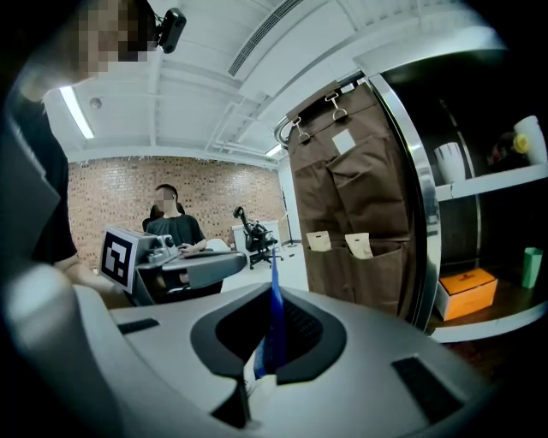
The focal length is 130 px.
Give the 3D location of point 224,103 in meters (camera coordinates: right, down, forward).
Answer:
(-0.834, -1.974, 1.717)

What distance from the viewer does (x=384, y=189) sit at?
16.6 centimetres

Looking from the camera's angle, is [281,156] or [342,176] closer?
[342,176]

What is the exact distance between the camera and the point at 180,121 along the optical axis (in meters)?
1.77

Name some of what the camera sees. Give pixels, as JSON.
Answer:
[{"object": "packet", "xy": [275, 325]}]

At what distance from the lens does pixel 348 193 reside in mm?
210

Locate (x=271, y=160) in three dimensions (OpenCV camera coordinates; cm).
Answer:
(-7.2, -174.5, 367.5)

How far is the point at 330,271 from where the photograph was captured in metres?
0.28

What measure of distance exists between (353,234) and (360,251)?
36mm

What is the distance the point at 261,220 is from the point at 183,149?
2.55 meters

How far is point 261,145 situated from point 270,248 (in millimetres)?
2548

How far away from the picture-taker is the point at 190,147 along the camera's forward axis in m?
2.43

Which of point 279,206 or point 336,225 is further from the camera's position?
point 279,206

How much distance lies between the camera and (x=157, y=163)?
6.608ft

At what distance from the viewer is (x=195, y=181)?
98.90 inches

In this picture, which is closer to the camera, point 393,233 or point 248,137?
point 393,233

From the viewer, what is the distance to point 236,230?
279.1 centimetres

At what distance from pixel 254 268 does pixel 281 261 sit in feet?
1.64
